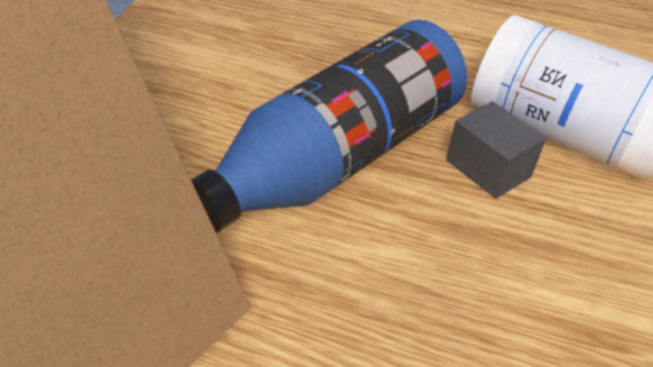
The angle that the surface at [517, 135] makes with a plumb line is 90°.
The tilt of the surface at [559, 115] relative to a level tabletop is 83°.
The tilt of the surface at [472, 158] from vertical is 0°.
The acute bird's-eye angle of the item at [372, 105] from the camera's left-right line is 45°.
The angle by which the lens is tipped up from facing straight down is 45°.
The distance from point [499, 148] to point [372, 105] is 7 cm.
